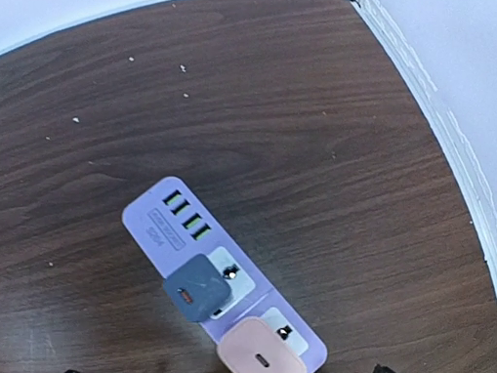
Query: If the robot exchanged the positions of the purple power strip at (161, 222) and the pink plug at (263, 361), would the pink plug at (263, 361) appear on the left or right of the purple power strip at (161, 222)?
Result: left
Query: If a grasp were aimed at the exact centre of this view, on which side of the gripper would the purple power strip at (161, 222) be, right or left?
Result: left
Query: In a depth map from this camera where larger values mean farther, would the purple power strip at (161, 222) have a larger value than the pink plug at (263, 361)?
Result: yes
